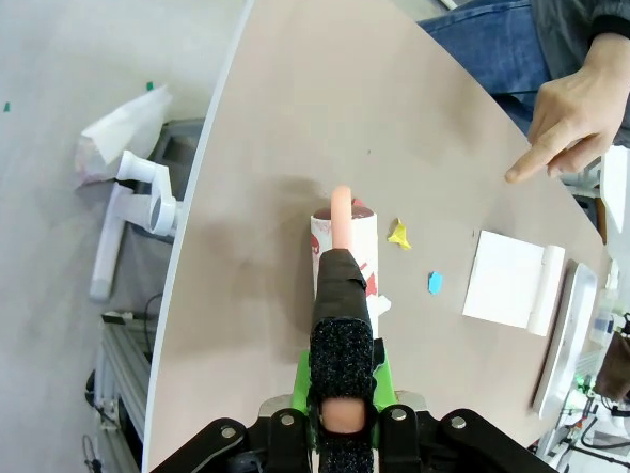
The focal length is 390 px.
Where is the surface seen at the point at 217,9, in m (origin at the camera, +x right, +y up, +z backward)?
(-0.313, 0.737, -1.081)

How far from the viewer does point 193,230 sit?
8.93 inches

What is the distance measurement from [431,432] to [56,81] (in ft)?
3.733

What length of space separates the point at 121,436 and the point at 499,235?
929mm

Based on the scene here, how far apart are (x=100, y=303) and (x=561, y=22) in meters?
1.242

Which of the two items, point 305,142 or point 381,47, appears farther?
point 381,47

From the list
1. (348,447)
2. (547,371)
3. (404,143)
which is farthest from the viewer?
(547,371)

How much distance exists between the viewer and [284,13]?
24.3 cm

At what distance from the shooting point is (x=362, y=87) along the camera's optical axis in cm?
29.4

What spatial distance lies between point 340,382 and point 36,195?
1.045 meters

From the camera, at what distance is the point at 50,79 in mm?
814

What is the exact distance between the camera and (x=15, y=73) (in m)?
0.747

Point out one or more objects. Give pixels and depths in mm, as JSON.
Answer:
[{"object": "scraps", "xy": [398, 234], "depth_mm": 337}, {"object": "roller", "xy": [345, 242], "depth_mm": 190}]

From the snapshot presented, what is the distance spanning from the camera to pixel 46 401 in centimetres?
86.5

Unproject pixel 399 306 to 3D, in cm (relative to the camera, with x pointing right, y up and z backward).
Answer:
(7.9, -6.6, -35.3)

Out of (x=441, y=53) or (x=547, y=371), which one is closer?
(x=441, y=53)

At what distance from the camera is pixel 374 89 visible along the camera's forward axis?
30.1 cm

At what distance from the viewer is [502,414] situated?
58.5 cm
